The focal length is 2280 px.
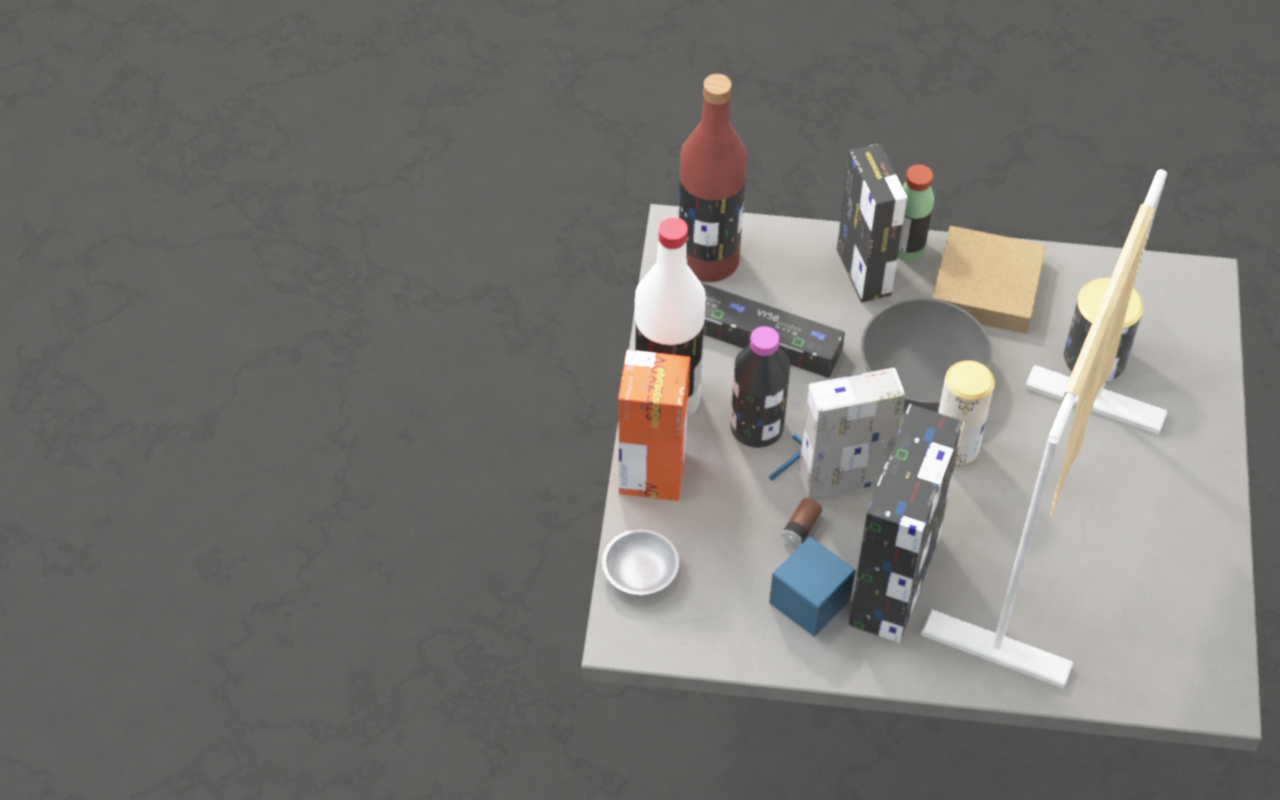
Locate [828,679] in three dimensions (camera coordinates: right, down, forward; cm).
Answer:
(20.0, 29.7, 241.9)

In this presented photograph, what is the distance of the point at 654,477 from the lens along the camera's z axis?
8.259 ft

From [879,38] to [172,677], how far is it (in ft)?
5.42

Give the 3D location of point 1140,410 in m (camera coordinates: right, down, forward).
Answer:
(0.575, 0.012, 2.615)

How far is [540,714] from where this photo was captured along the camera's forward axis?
315.8cm

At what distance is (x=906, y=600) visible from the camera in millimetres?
2375

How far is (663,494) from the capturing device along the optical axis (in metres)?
2.54

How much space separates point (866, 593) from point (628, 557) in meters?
0.28

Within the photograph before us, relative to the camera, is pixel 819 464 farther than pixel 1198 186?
No

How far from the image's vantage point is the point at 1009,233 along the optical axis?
3679 millimetres

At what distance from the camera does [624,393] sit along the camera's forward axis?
2.41 meters

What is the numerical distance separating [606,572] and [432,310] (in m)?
1.19

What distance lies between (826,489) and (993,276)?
36.2 cm

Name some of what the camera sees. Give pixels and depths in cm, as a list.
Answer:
- hex key (789,461): 257.6 cm
- box (652,425): 243.8 cm

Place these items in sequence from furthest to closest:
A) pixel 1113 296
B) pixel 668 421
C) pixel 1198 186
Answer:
pixel 1198 186 → pixel 668 421 → pixel 1113 296

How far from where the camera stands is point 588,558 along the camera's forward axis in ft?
10.85

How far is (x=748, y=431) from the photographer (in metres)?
2.57

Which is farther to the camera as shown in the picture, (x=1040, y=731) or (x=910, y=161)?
(x=910, y=161)
